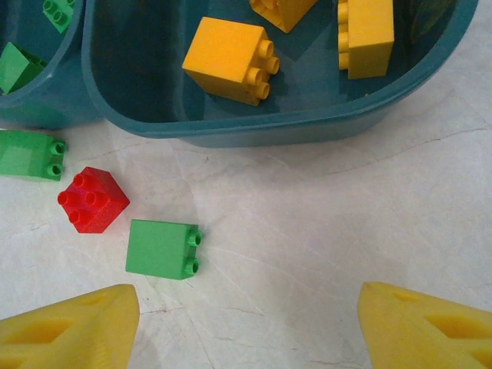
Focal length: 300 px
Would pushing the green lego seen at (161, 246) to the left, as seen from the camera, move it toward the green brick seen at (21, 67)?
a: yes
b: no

a

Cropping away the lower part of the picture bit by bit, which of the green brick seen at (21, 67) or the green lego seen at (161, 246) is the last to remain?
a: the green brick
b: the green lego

a

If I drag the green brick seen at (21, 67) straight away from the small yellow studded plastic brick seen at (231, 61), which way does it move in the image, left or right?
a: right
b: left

b

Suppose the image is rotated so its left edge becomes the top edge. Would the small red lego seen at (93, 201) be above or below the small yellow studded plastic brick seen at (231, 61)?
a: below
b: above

b

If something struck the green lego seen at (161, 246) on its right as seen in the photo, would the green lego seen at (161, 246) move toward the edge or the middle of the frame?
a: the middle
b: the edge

b

